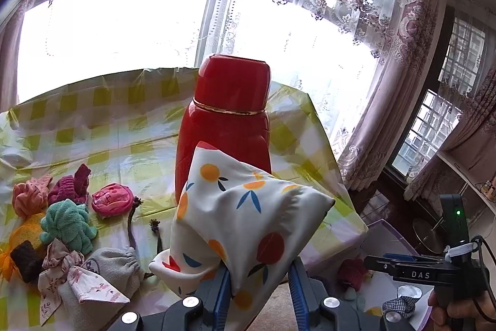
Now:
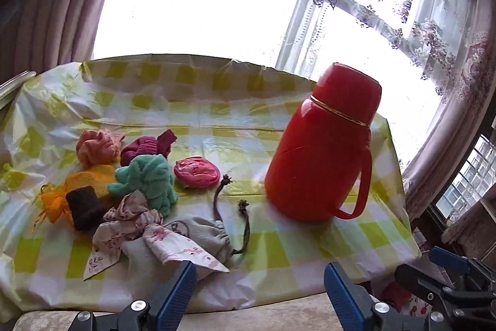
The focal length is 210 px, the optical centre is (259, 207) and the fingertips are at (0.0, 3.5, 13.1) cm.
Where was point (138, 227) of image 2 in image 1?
[64, 271]
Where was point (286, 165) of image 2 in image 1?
[182, 175]
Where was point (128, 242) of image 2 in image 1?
[61, 286]
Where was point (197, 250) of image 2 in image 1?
[103, 285]
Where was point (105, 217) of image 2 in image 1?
[43, 266]
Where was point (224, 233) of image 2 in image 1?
[132, 260]
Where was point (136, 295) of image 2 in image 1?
out of view
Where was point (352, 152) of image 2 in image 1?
[244, 145]
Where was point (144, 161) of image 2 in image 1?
[54, 210]
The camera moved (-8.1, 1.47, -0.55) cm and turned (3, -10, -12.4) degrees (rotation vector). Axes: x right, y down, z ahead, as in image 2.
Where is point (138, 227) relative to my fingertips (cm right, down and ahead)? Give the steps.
In image 1: (64, 271)
Lens distortion: too large to triangulate
Estimated depth: about 19.7 cm
Right of the camera: about -12.9 cm
Down from the camera: about 2.1 cm
From the fingertips = (right, down, depth) - fingertips = (-12.9, 2.1, 19.7) - (0.0, 3.5, 13.1) = (-12.9, -1.4, 6.6) cm
Between the fingers? no
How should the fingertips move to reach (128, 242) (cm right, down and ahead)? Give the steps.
In image 1: (61, 286)
Lens distortion: too large to triangulate
Estimated depth: about 18.4 cm
Right of the camera: about -13.4 cm
Down from the camera: about 3.6 cm
From the fingertips = (right, down, depth) - fingertips = (-13.4, 3.6, 18.4) - (0.0, 3.5, 13.1) = (-13.4, 0.1, 5.3) cm
Between the fingers? no
